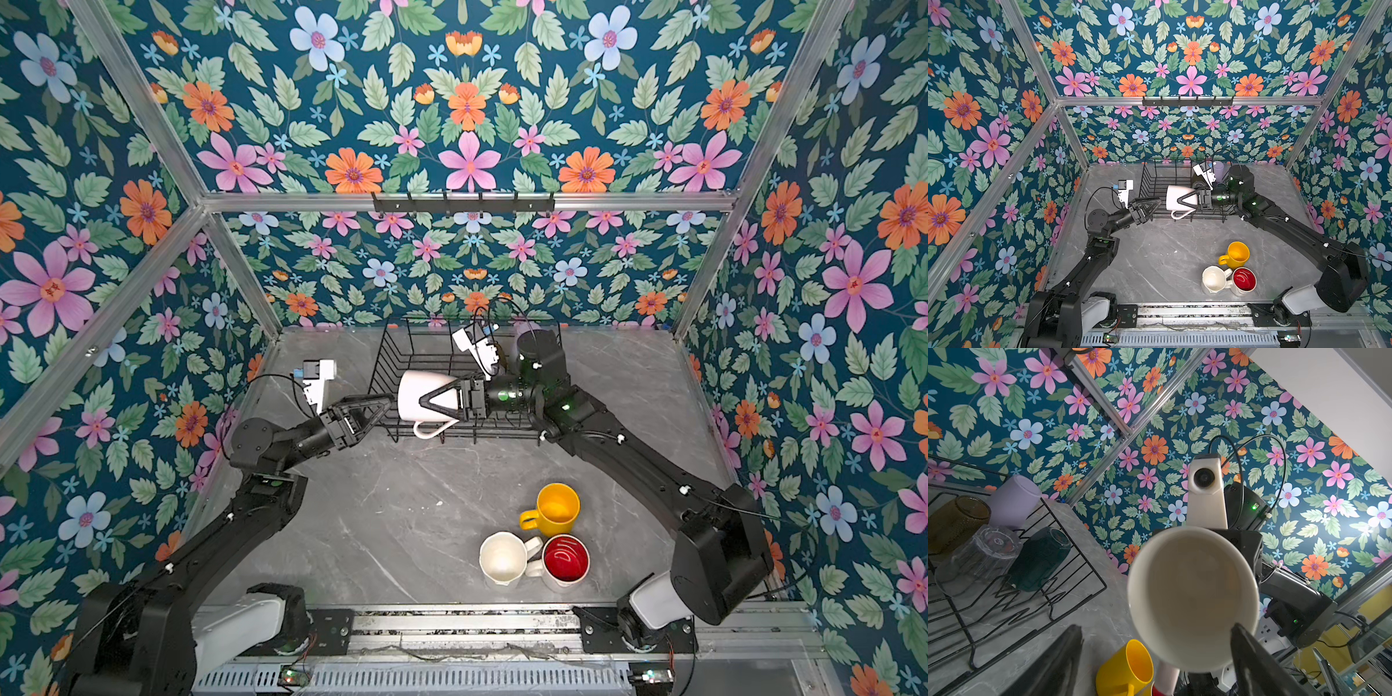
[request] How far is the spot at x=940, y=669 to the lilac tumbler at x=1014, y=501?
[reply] The straight-line distance between the spot at x=940, y=669 and the lilac tumbler at x=1014, y=501 is 25.2 centimetres.
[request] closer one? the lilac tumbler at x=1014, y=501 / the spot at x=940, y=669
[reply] When the lilac tumbler at x=1014, y=501 and the spot at x=940, y=669 are compared by distance to the camera, the closer is the spot at x=940, y=669.
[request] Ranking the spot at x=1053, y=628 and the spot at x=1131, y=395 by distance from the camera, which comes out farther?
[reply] Comparing the spot at x=1131, y=395 and the spot at x=1053, y=628, the more distant object is the spot at x=1131, y=395.
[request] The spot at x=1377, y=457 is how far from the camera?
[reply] In camera coordinates, the spot at x=1377, y=457 has a depth of 69.7 centimetres.
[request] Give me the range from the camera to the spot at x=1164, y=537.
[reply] The camera is separated from the spot at x=1164, y=537 by 13.4 centimetres.
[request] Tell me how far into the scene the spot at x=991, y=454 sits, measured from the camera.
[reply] Along the camera's viewing axis, the spot at x=991, y=454 is 50.4 centimetres out.
